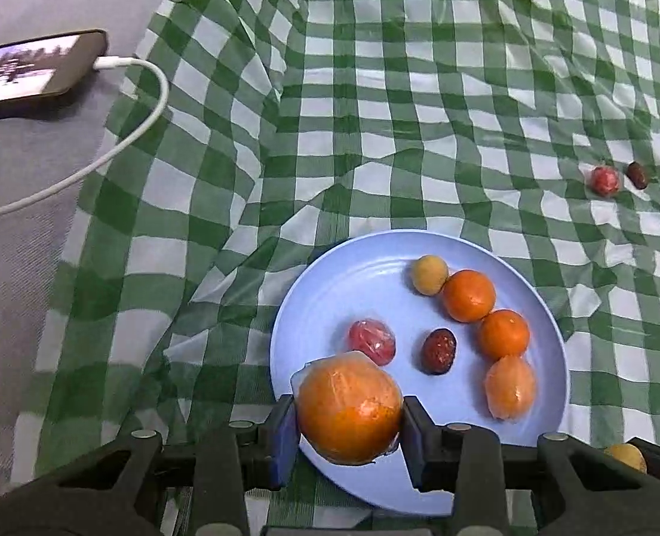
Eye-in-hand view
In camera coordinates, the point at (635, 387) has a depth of 27.8 cm.
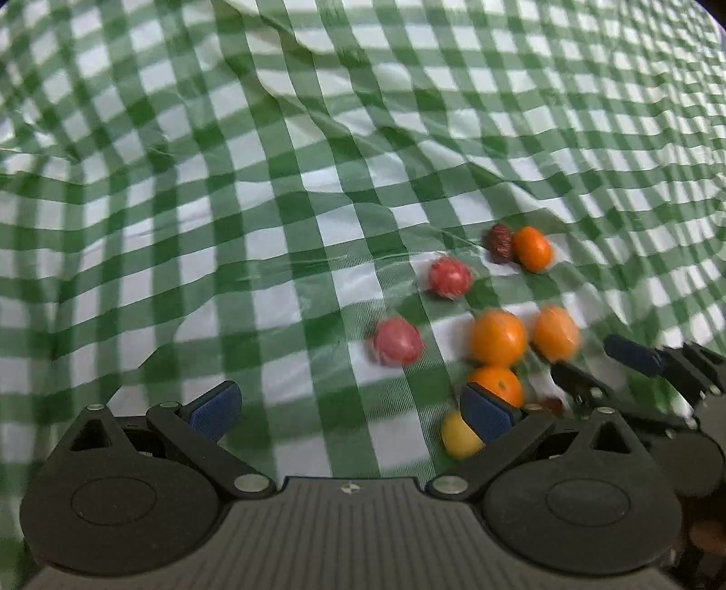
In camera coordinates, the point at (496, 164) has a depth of 29.9 cm.
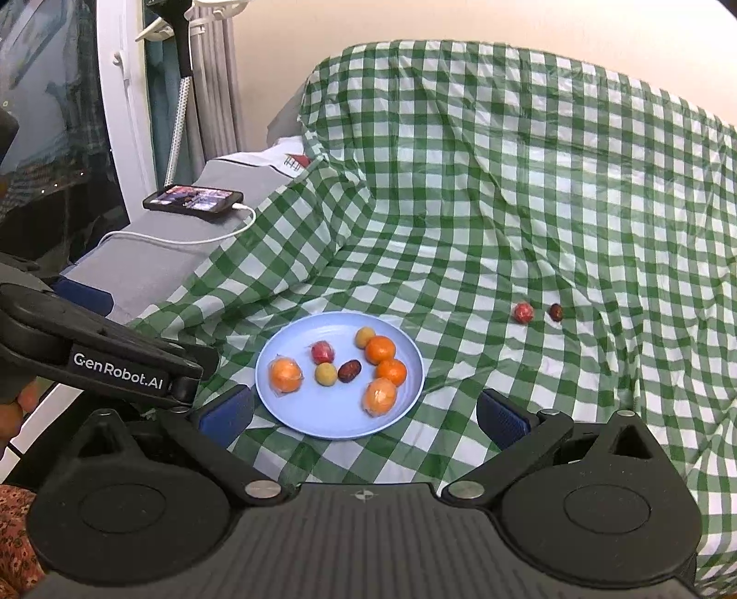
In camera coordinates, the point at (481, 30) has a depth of 63.2 cm.
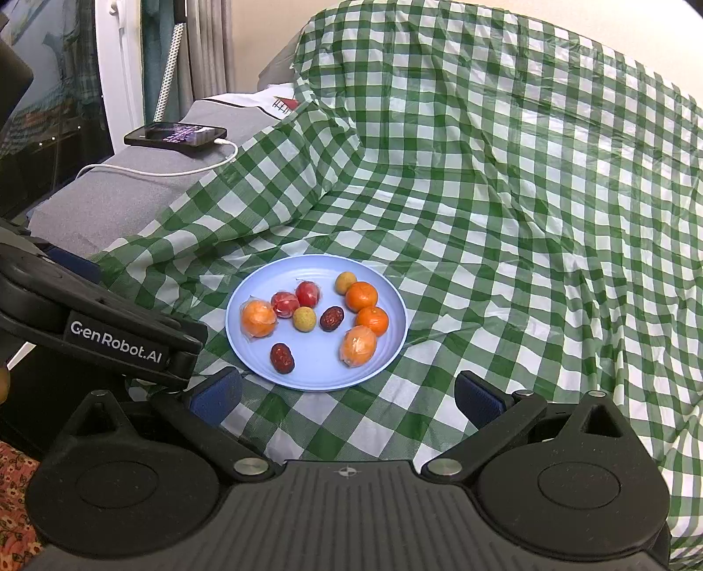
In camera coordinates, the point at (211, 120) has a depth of 46.1 cm.
